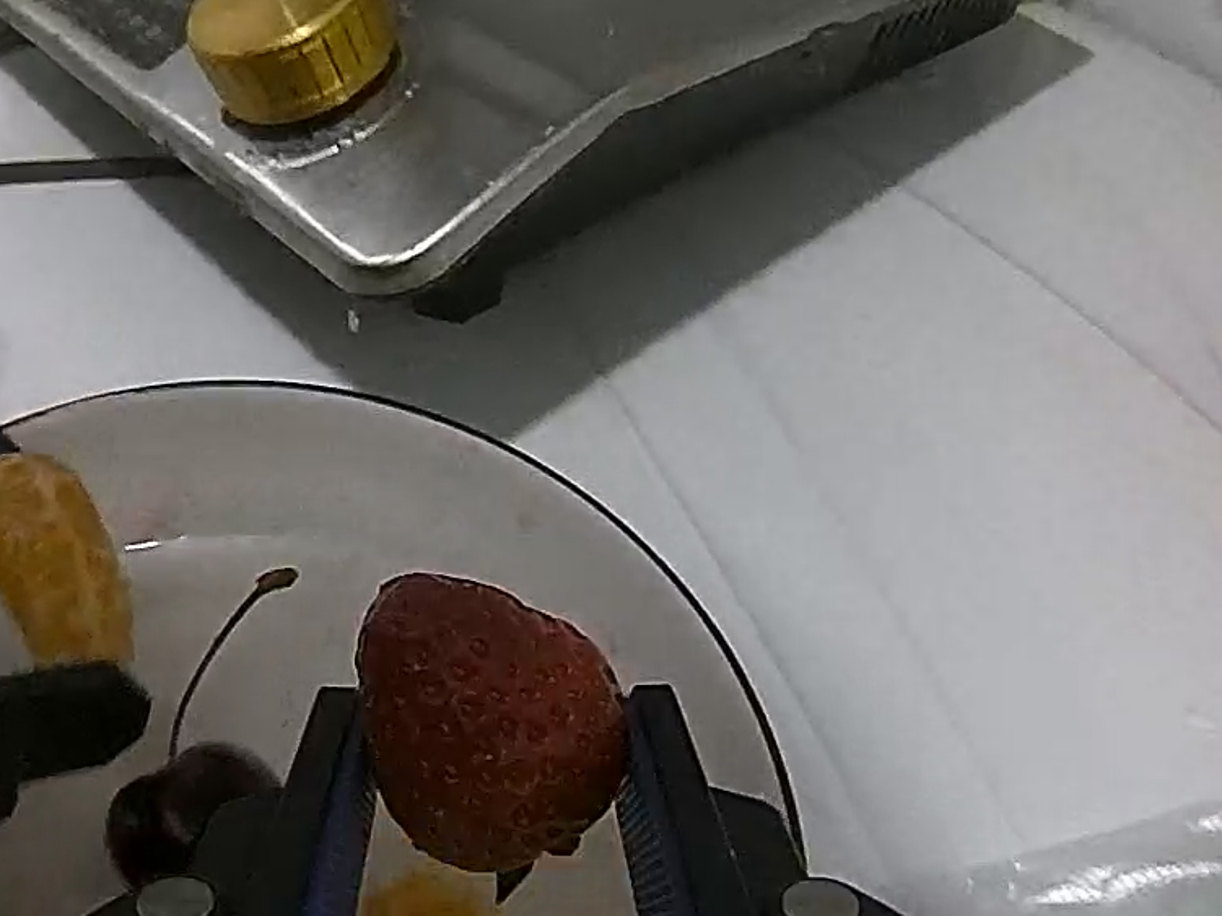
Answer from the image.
Which is at less depth: the strawberry or the counter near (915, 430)?
Answer: The strawberry, it seems.
is the strawberry thinner than 0.54 inches across
Answer: no
